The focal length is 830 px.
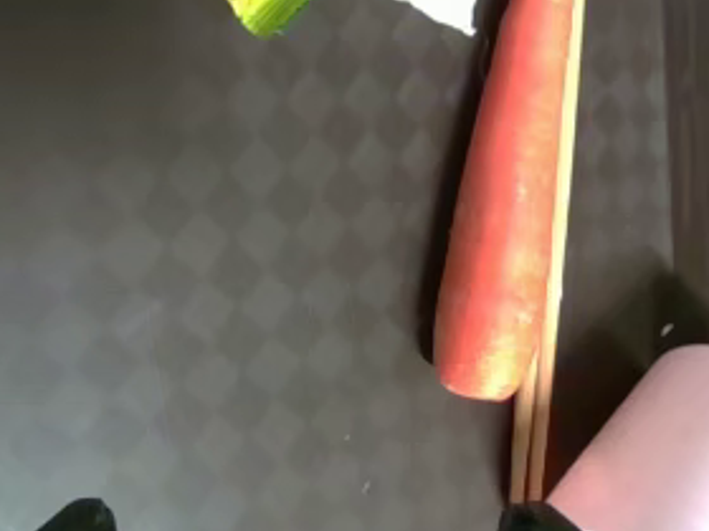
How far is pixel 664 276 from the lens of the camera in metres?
0.302

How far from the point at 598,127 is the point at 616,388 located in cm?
9.0

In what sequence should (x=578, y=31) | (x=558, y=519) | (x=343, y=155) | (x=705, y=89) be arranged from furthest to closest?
(x=705, y=89) → (x=578, y=31) → (x=343, y=155) → (x=558, y=519)

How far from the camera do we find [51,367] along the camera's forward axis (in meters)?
0.189

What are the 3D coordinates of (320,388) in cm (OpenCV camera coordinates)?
(-1.0, 3.4, 22.8)

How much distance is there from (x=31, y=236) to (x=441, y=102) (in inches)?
4.83

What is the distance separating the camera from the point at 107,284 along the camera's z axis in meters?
0.195

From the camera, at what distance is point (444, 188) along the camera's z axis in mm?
246

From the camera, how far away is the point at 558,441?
0.914 feet

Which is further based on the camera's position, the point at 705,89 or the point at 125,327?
the point at 705,89

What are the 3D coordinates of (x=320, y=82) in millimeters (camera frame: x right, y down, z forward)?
(-10, -50, 222)

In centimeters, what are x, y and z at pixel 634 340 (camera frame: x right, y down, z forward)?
(9.8, 2.6, 29.5)

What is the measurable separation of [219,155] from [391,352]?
0.077m

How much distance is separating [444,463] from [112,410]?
10.5 centimetres

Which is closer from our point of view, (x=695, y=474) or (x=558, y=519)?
(x=558, y=519)

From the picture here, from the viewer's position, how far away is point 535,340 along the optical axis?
0.236 metres

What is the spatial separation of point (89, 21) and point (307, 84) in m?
0.059

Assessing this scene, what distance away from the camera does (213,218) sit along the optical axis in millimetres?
208

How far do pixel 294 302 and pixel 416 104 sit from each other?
0.223 ft

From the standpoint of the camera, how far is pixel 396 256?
9.40 inches

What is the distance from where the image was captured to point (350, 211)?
0.229 m

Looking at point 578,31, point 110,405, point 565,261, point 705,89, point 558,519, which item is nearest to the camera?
point 558,519

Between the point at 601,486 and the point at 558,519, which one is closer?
the point at 558,519
